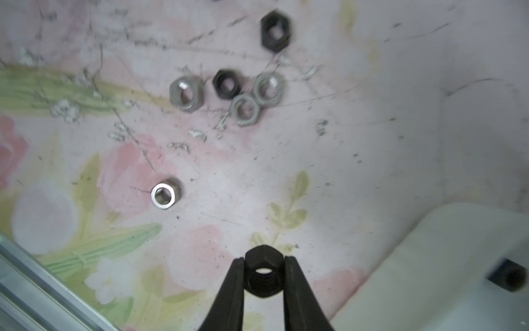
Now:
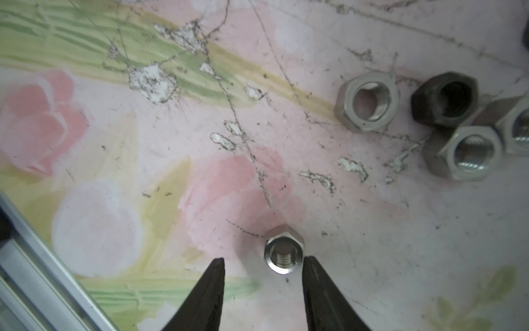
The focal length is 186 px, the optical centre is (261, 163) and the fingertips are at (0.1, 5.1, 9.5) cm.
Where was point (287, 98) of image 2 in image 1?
[148, 102]
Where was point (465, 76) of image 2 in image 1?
[226, 70]
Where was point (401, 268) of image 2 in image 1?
[243, 190]
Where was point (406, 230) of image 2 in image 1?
[238, 164]
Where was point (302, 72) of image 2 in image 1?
[153, 85]
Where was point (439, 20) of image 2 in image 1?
[218, 43]
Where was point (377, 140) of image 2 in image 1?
[205, 115]
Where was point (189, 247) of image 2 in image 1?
[109, 211]
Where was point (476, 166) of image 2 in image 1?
[250, 117]
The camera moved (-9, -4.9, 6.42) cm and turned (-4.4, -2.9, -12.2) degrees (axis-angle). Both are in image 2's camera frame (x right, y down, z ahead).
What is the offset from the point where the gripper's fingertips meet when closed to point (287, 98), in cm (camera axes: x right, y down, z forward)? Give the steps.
In image 1: (148, 102)
Lens distortion: small
Without the rotation = (148, 102) rotated by (4.4, 2.9, 12.2) degrees = (174, 66)
Shift in x = 174 - 287 = -113 px
Pixels from centre = 174 - 261 = -87 px
Depth = (focal length · move right - pixels from centre · move ahead) / shift = (186 · (-9) - (-87) · 6.42) / (-113) = (-1674 - (-558.54)) / (-113) = -1115.46 / (-113) = 9.9 cm
Right of the camera ≈ 1.4 cm
Down from the camera ≈ -3.2 cm
Offset = (right, down, depth) - fingertips = (1.4, -3.2, 9.9) - (0.1, 5.1, 9.5) = (1.3, -8.3, 0.4) cm
Between the fingers? no
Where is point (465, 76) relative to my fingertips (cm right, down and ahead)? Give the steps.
In image 1: (226, 70)
Lens distortion: small
Without the rotation = (226, 70) rotated by (4.4, 2.9, 12.2) degrees = (257, 47)
Shift in x = 257 - 465 = -208 px
Pixels from centre = 257 - 261 = -4 px
Depth = (focal length · move right - pixels from centre · move ahead) / shift = (186 · (-9) - (-4) · 6.42) / (-208) = (-1674 - (-25.68)) / (-208) = -1648.32 / (-208) = 7.9 cm
Right of the camera ≈ 8.7 cm
Down from the camera ≈ -3.4 cm
Offset = (right, down, depth) - fingertips = (8.7, -3.4, 7.9) - (0.1, 5.1, 9.5) = (8.6, -8.5, -1.6) cm
Between the fingers? no
